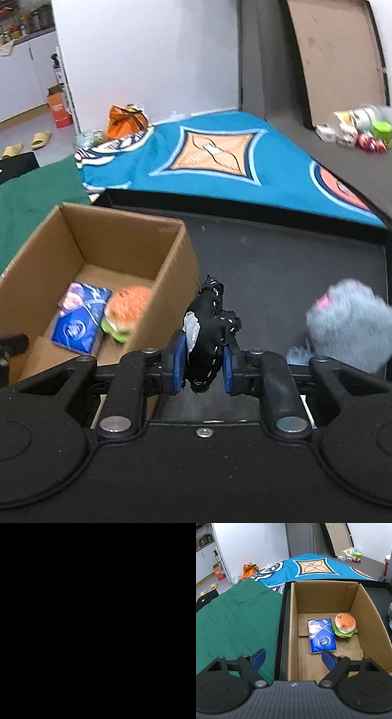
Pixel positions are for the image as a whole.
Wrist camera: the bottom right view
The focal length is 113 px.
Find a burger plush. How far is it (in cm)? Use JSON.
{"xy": [345, 623], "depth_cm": 20.9}
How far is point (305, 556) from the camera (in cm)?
55.8
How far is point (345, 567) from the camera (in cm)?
44.6
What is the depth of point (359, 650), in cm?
20.2
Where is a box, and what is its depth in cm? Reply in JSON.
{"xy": [375, 619], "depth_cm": 16.0}
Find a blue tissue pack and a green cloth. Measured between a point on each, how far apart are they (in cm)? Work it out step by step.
Blue tissue pack: pixel (321, 634), depth ~ 21.7 cm
Green cloth: pixel (227, 621), depth ~ 32.5 cm
Gap in the image plane ~ 27.4 cm
Depth gap = 32.5 - 21.7 = 10.8 cm
Distance = sqrt(gap in the image plane**2 + depth gap**2) = sqrt(27.4**2 + 10.8**2) = 29.5 cm
